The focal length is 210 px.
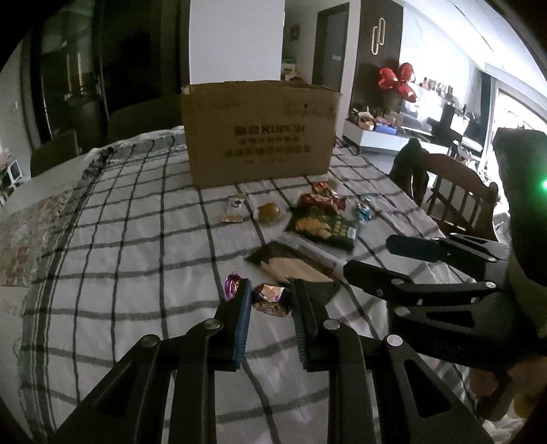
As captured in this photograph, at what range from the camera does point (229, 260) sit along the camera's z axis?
8.72 inches

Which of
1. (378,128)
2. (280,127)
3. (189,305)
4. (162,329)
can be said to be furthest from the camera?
(378,128)

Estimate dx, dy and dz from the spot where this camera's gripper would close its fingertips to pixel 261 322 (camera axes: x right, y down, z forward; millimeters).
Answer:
(-8, 44, 43)

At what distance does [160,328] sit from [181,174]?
0.282 metres

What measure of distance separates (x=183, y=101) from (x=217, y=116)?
5.1 cm

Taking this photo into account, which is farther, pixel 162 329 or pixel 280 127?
pixel 280 127

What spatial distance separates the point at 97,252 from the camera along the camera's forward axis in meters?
0.212

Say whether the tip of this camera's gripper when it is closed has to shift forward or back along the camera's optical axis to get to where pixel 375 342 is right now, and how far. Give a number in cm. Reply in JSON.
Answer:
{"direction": "back", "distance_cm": 6.2}

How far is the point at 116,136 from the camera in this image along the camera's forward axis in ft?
1.846

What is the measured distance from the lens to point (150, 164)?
15.29 inches

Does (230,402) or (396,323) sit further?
(230,402)

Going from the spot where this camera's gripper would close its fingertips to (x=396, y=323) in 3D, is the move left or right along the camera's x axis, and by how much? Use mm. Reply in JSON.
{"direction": "right", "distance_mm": 57}

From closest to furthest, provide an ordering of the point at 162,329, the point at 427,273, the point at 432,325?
the point at 432,325 < the point at 162,329 < the point at 427,273

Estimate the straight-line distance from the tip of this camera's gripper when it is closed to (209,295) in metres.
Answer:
0.087

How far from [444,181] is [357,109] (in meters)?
1.385

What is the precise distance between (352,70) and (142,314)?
2809mm

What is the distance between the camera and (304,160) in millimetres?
330

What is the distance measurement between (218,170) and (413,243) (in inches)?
10.68

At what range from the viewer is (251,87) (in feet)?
0.733

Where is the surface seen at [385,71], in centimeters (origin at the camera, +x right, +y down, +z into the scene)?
(136.0, -191.5, 167.5)

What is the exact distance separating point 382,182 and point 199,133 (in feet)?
1.108

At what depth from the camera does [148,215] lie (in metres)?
0.268

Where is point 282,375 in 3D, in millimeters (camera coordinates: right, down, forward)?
(9, 113, 138)

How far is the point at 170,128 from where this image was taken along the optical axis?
0.617 m

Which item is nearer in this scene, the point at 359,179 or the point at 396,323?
the point at 396,323

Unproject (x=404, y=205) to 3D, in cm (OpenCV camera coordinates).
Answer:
(23.2, -4.7, 31.0)

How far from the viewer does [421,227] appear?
10.75 inches
